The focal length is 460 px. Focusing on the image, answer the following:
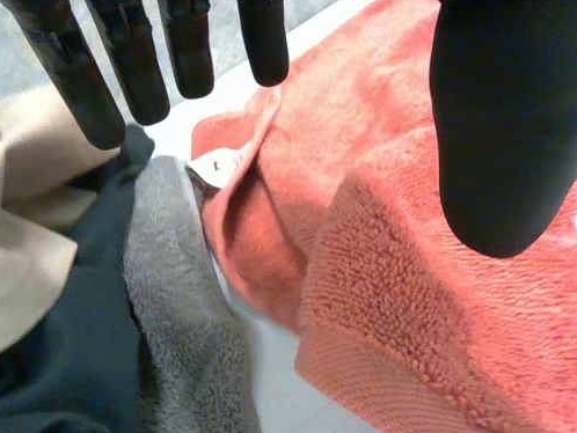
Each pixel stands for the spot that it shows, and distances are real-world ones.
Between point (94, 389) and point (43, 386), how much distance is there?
2.0cm

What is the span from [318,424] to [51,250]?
0.430 feet

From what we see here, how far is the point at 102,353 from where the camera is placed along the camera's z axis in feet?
0.570

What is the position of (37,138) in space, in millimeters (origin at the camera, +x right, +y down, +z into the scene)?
(-109, -34, 191)

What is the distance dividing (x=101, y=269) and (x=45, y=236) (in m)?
0.028

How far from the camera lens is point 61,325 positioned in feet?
0.569

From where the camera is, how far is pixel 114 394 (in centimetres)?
16.8

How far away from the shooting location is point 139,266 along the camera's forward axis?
0.220m

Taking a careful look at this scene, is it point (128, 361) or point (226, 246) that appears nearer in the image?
point (128, 361)

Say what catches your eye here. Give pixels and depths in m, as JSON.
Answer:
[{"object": "dark garment", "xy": [43, 389], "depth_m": 0.165}, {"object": "grey towel", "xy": [183, 331], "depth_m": 0.205}]

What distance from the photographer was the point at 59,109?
0.210 m

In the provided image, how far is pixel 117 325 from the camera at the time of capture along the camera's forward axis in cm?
18.5

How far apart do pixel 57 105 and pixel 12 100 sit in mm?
40

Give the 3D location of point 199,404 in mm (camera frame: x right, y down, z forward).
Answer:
(-37, 78, 187)

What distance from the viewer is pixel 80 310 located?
0.180 meters

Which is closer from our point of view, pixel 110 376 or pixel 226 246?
pixel 110 376

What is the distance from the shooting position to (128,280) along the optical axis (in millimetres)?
214
